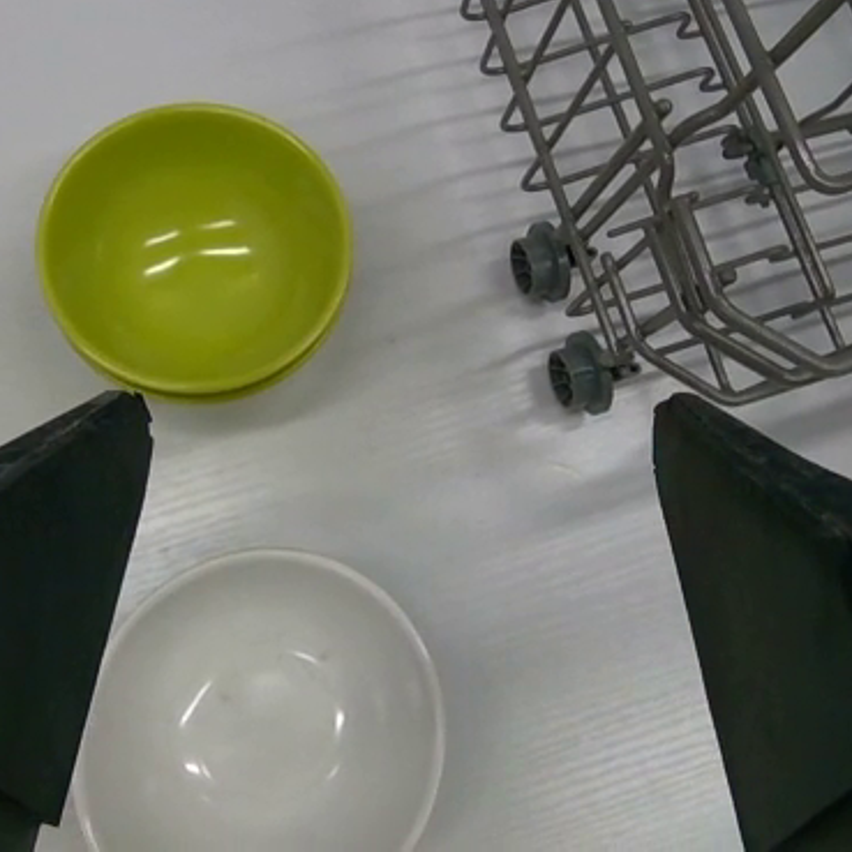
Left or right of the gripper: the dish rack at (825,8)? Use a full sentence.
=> The side of the gripper that the dish rack at (825,8) is on is the right.
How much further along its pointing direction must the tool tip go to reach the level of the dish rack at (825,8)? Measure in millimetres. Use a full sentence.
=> Projected onto the approach axis, the distance from the fingertips to the dish rack at (825,8) comes to 101 millimetres.
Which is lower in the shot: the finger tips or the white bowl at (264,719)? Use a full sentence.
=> In the shot, the white bowl at (264,719) appears lower than the finger tips.
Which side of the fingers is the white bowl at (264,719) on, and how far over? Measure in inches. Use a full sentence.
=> Centering the tool tip on the white bowl at (264,719) calls for a sideways translation of 2.3 inches to the left.
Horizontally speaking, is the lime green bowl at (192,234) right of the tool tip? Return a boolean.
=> false
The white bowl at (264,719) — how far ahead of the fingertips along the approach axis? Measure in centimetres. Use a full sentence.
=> The axial distance from the jaws to the white bowl at (264,719) is 1.0 centimetres.
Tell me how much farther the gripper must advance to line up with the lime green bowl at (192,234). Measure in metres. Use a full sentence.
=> Looking down the gripper's axis, the fingertips are behind the lime green bowl at (192,234) by 0.175 metres.
